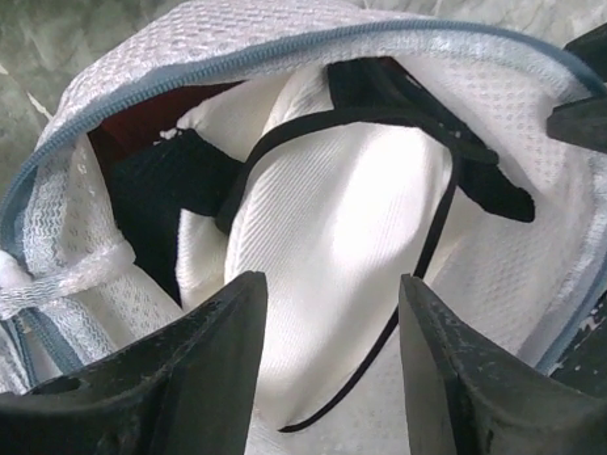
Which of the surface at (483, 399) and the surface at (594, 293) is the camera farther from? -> the surface at (594, 293)
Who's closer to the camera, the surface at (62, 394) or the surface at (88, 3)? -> the surface at (62, 394)
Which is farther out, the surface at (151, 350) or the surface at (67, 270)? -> the surface at (67, 270)
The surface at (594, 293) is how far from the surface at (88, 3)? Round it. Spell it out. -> twenty-three centimetres
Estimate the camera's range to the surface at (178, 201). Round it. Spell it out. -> seventeen centimetres
